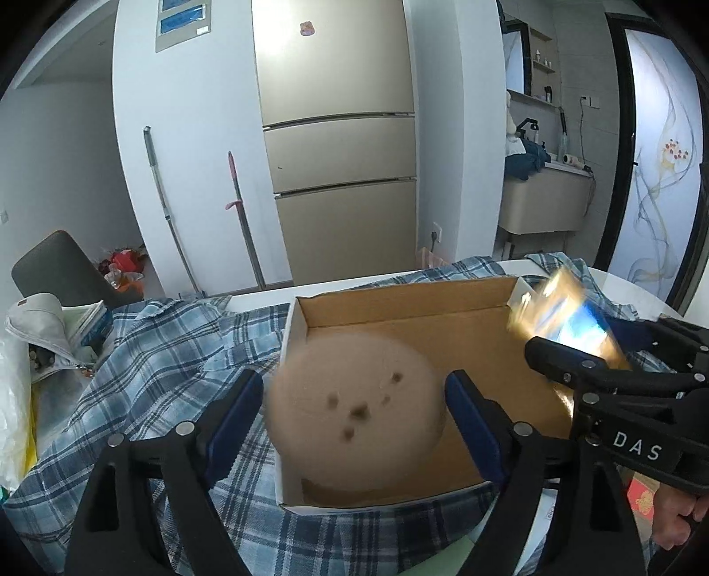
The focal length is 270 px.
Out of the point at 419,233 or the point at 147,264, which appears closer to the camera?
the point at 419,233

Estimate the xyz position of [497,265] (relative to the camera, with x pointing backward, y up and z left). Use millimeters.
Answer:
(-364, 50, -212)

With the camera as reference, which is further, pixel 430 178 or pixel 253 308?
pixel 430 178

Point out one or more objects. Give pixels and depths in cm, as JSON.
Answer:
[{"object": "box", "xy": [399, 294], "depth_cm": 26.0}, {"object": "checked shirt", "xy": [168, 354], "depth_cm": 22.8}]

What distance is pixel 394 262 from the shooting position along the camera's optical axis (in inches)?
44.54

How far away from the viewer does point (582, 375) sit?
0.273 ft

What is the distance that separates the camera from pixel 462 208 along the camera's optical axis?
1.13 metres

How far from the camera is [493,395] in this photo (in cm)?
19.5

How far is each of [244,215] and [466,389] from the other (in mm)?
1171

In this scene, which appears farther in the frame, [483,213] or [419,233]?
[419,233]

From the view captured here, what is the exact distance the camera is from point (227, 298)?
346 mm

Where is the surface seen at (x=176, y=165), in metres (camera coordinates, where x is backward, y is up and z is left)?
(-1.109, 0.719, 0.960)

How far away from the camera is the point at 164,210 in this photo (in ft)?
3.97

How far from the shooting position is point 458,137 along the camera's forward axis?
97.3cm

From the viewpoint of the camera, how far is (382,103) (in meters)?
0.75

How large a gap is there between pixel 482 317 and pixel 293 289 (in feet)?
0.77

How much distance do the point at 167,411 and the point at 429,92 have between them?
1.53 meters

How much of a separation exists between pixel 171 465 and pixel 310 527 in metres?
0.13
